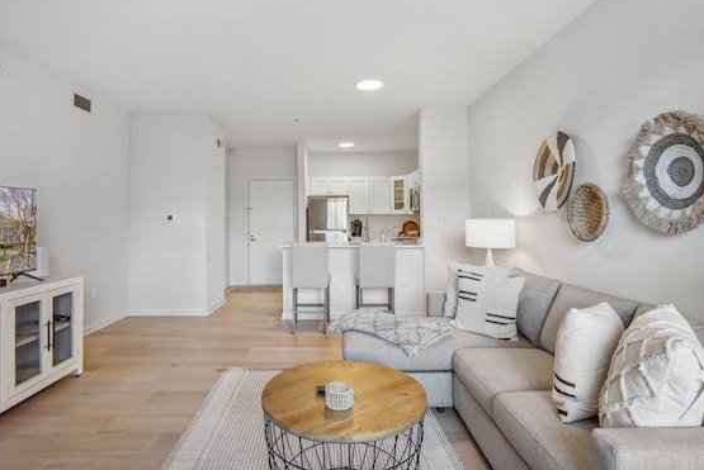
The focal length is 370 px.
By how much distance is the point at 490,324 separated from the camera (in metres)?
2.39

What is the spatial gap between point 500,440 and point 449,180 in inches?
129

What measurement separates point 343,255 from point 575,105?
9.10 ft

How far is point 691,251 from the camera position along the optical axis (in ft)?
5.69

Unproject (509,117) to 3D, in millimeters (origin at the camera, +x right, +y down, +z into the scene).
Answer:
(1430, -1081, 3420)

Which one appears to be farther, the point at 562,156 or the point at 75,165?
the point at 75,165

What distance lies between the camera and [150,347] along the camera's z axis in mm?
3315

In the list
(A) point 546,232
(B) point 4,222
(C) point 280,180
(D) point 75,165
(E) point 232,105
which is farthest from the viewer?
(C) point 280,180

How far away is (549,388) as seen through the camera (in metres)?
1.70

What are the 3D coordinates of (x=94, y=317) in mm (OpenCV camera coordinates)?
(-2757, 881, 3765)

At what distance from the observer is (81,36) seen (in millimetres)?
2551

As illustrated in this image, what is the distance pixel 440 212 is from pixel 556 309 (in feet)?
7.73

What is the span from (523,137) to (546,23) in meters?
0.89

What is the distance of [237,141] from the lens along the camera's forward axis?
19.4 ft

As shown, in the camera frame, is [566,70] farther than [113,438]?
Yes

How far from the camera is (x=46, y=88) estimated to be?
3.08 metres

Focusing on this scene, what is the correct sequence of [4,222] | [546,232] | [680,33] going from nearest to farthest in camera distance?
[680,33] → [4,222] → [546,232]

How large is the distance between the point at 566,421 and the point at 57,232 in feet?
13.2

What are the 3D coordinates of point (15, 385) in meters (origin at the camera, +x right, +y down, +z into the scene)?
(-2.00, 0.90, 2.07)

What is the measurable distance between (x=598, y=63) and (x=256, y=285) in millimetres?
5745

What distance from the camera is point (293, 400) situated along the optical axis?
142cm

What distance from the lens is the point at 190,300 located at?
14.5ft

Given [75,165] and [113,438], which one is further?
[75,165]
